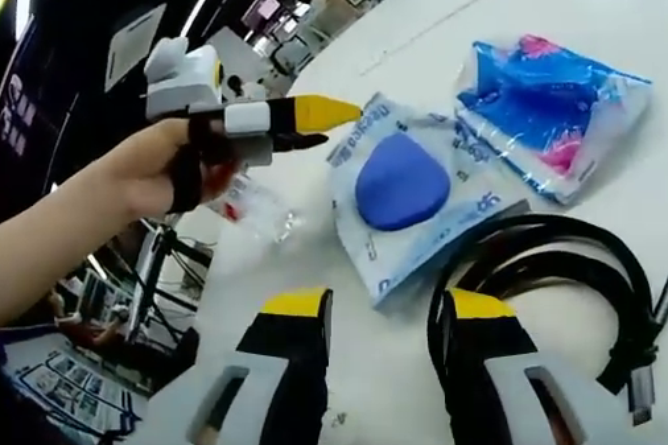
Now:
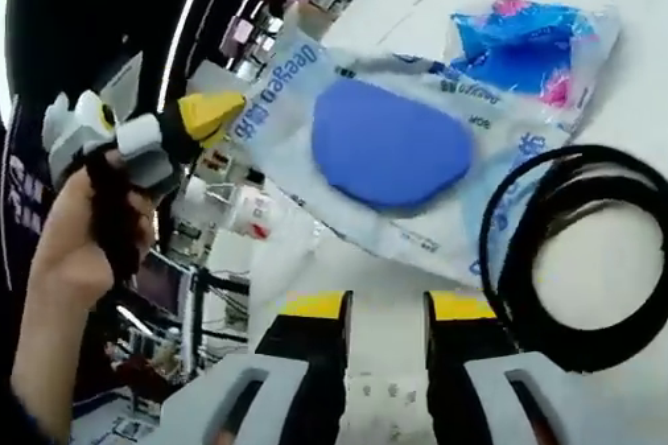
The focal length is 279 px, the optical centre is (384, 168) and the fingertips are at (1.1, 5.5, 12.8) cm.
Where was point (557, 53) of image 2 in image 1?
[575, 112]
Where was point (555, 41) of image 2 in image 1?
[575, 100]
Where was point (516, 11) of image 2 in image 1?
[543, 53]
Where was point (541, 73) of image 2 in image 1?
[552, 128]
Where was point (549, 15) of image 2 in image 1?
[577, 69]
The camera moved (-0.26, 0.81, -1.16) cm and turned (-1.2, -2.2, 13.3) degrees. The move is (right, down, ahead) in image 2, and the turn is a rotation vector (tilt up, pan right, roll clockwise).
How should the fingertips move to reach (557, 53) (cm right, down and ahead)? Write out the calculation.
In image 1: (575, 112)
Lens distortion: too large to triangulate
Depth by eye ≈ 14.6 cm
Right of the camera ≈ 11.4 cm
Down from the camera ≈ -7.6 cm
From the fingertips = (right, down, depth) − fingertips = (11.4, -7.6, 14.6) − (1.1, 5.5, 12.8) = (10.3, -13.1, 1.8) cm
Between the fingers? no
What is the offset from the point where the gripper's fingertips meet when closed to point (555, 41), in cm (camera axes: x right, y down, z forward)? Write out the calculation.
In image 1: (575, 100)
Lens distortion: too large to triangulate
Depth by eye ≈ 14.6 cm
Right of the camera ≈ 11.4 cm
Down from the camera ≈ -8.5 cm
From the fingertips = (right, down, depth) − fingertips = (11.4, -8.5, 14.6) − (1.1, 5.5, 12.8) = (10.3, -14.0, 1.8) cm
Between the fingers? no
